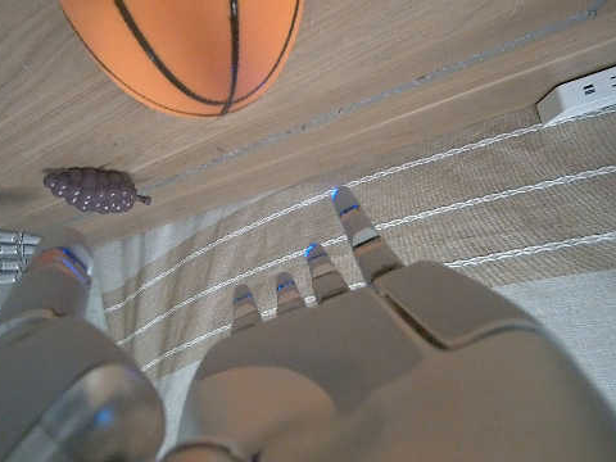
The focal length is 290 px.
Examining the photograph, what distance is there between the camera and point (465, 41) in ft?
1.18

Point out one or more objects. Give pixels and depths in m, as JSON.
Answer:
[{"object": "orange basketball-patterned ball", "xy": [184, 50], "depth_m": 0.118}, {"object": "white power strip", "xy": [597, 85], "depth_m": 0.545}]

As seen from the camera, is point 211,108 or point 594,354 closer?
point 211,108

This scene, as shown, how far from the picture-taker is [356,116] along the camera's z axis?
466 millimetres

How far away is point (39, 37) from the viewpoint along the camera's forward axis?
0.667ft

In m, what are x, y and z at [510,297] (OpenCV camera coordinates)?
(0.404, 0.123, 0.618)

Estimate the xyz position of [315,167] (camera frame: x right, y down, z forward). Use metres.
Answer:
(0.013, -0.130, 0.653)

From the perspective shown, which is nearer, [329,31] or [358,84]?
[329,31]

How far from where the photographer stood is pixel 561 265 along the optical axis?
605 millimetres

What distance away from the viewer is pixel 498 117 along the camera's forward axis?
641 mm

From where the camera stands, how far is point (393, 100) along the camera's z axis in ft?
1.49

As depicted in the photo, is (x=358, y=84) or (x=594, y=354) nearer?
(x=358, y=84)

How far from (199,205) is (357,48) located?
1.757 feet

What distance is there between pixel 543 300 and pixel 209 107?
2.332 feet

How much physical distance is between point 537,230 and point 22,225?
103.6 centimetres

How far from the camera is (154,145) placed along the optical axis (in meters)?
0.39

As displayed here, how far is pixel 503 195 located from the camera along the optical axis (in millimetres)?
630

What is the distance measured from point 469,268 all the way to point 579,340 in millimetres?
218
